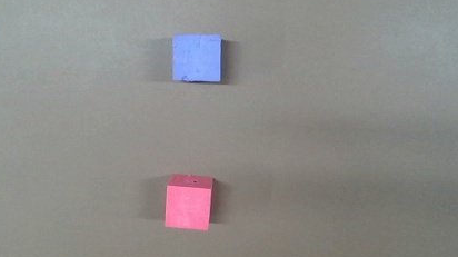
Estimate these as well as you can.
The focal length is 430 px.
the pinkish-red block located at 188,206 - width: 6.0 centimeters
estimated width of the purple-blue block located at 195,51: 6.0 centimeters
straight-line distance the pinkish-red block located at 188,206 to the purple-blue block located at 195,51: 20.5 centimeters
